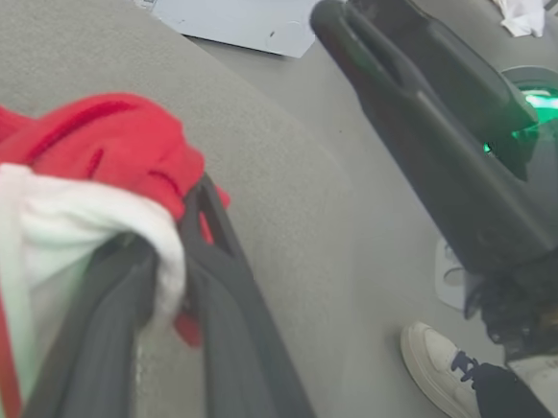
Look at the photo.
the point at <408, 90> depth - 13.5 centimeters
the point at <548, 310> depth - 15.0 centimeters
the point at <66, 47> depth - 35.7 centimeters
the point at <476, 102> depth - 18.3 centimeters
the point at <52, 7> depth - 38.3 centimeters
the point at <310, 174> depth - 45.3 centimeters
